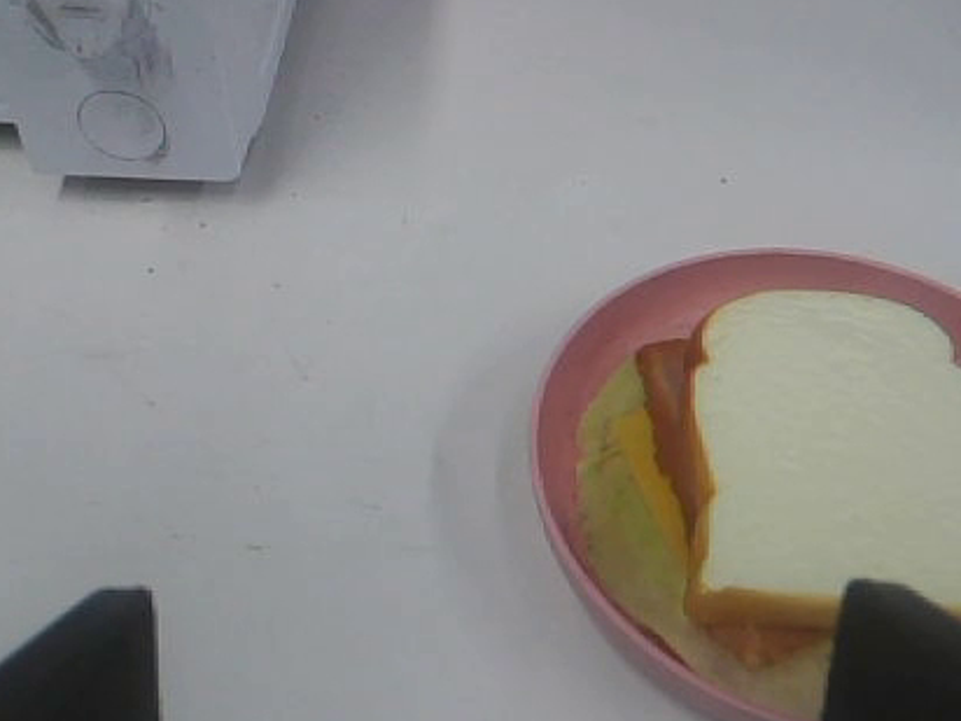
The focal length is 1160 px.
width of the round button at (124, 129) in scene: 4 centimetres
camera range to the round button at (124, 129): 51 centimetres
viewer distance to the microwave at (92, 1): 45 centimetres
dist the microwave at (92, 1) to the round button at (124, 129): 7 centimetres
